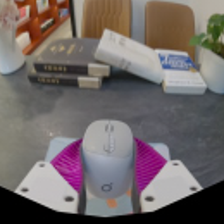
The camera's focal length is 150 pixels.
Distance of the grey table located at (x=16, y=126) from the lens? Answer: 33.3cm
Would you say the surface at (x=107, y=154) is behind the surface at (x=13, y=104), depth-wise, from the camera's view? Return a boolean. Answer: false
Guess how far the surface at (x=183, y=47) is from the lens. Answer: 93.3cm
